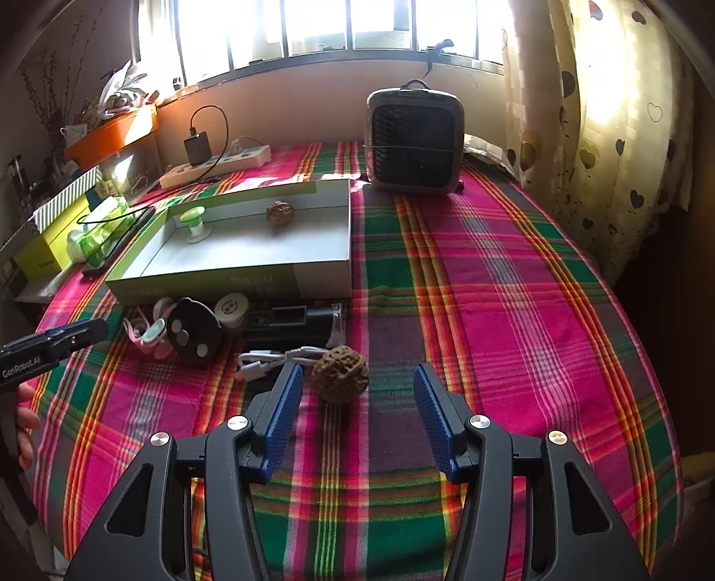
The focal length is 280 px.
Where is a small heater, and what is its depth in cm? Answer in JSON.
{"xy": [415, 128], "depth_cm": 25.5}
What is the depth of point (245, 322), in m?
0.178
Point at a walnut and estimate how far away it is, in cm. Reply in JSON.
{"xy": [341, 378], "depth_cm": 13.5}
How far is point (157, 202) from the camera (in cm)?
40.6
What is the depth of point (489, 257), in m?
0.232
